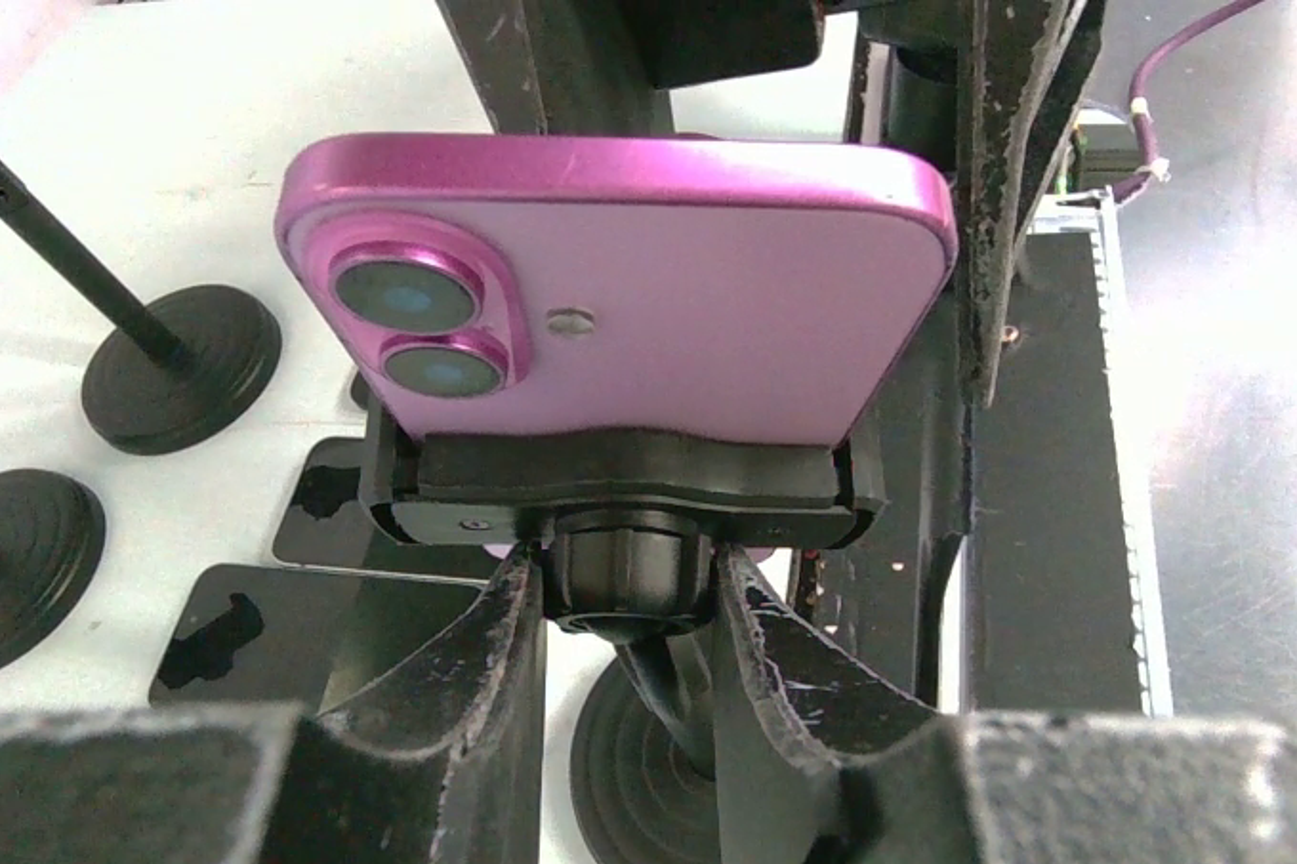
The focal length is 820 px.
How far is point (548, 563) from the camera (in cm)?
12.8
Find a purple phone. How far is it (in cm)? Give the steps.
Location: (567, 285)
Edges: (302, 283), (936, 295)
Span in the image = sqrt((936 - 302)**2 + (295 - 283)**2) = 634 px
True span ~ 6.6 cm
Depth = focal length * true span / span in the image = 820 * 6.6 / 634 = 8.5 cm
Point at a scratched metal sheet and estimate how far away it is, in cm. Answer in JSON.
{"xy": [1292, 246], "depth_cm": 38.4}
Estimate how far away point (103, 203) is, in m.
0.578
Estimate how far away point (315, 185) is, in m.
0.075
